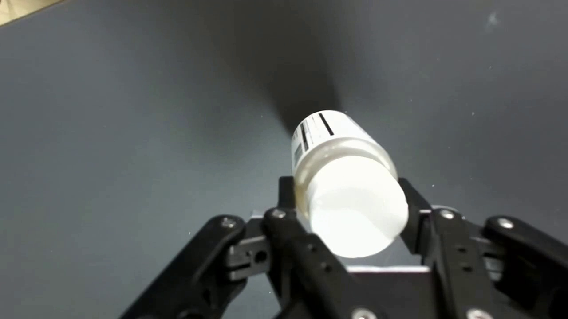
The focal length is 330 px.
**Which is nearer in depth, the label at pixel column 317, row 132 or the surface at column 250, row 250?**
The surface at column 250, row 250

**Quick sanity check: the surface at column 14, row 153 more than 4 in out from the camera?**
Yes

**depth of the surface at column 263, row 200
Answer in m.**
0.287 m

